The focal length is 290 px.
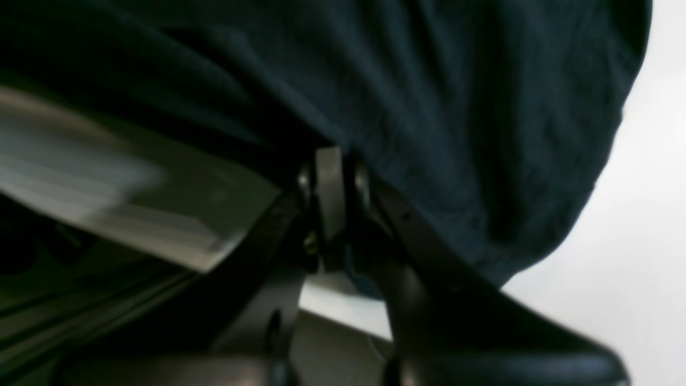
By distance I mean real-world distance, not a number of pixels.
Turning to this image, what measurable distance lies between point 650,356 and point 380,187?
0.25m

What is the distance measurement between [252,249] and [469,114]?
0.14 metres

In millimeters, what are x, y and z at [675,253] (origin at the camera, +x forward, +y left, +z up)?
(199, -230, -42)

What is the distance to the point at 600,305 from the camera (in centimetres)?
19.3

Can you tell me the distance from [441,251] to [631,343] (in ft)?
0.76

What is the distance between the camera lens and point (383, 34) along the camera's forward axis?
0.511 ft

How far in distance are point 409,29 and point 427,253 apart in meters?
0.14

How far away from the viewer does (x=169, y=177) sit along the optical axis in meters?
0.17

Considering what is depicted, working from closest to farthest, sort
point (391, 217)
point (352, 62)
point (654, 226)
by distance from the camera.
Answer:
point (391, 217) < point (352, 62) < point (654, 226)

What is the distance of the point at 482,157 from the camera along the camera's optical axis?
164 millimetres

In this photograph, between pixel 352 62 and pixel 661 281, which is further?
pixel 661 281

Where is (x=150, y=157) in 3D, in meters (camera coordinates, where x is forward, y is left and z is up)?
(0.164, 0.108, 0.020)

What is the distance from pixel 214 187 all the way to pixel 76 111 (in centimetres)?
8.4

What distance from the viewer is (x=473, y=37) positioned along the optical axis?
16.2 cm

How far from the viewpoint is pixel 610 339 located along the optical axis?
19.3 centimetres

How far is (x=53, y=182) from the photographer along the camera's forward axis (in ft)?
0.52

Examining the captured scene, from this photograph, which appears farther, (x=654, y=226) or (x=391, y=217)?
(x=654, y=226)

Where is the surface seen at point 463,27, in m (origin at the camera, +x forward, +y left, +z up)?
(0.162, -0.066, 0.092)

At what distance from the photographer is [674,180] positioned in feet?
0.65

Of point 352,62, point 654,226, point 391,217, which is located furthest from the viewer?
point 654,226

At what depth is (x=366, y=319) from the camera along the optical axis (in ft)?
0.59

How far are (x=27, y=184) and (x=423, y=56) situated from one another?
0.23 metres

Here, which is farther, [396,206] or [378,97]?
[378,97]
